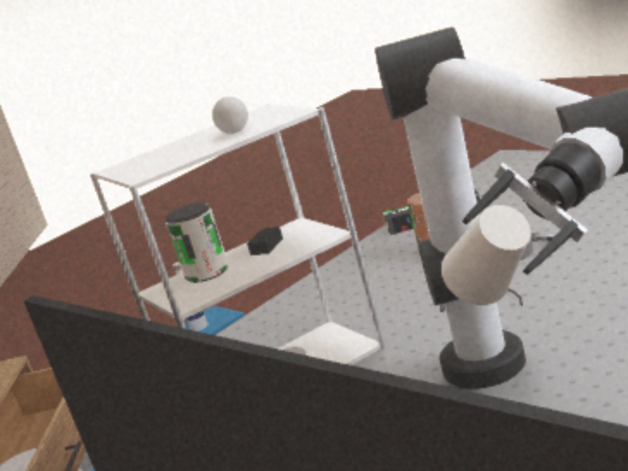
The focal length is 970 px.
Q: In this picture, how far from the camera is the spot at (454, 340) in meters?
A: 1.46 m
Q: Are the camera and the cup @ (487, 256) separated by more than 0.7 m? True or false?
A: True
Q: How much distance separates the camera from the can @ (197, 242) in meters?
A: 1.51 m
Q: Tell me if the ball @ (230, 114) is nearer to the camera than 0.6 m. True or false?
A: False
Q: Estimate how far from the lens the spot at (185, 145) is. Measure in meters.
A: 1.51 m
Q: in the picture how much farther away the spot at (168, 152) is than the spot at (559, 128)
Measure in meters.
A: 0.32 m
